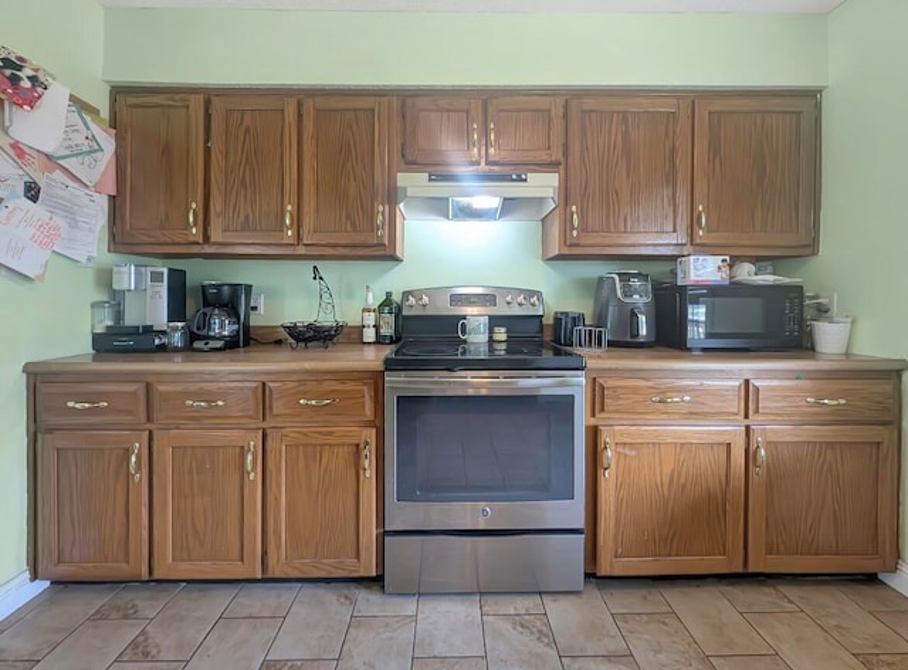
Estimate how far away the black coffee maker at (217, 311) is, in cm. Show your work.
Endpoints: (224, 282), (224, 349)
Real size ≈ 29.8 cm
Apparent size = 349 - 282 = 67 px
Focal length ≈ 530 px
Depth = focal length * real size / apparent size = 530 * 29.8 / 67 = 235.7 cm
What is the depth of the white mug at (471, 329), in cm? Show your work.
Endpoints: (457, 329), (489, 329)
Real size ≈ 14.8 cm
Apparent size = 489 - 457 = 32 px
Depth = focal length * real size / apparent size = 530 * 14.8 / 32 = 245.1 cm
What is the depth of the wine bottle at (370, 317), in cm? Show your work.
Endpoints: (369, 285), (369, 343)
Real size ≈ 27.4 cm
Apparent size = 343 - 285 = 58 px
Depth = focal length * real size / apparent size = 530 * 27.4 / 58 = 250.4 cm
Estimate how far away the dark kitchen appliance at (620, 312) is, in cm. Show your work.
Endpoints: (624, 270), (624, 346)
Real size ≈ 33.3 cm
Apparent size = 346 - 270 = 76 px
Depth = focal length * real size / apparent size = 530 * 33.3 / 76 = 232.2 cm
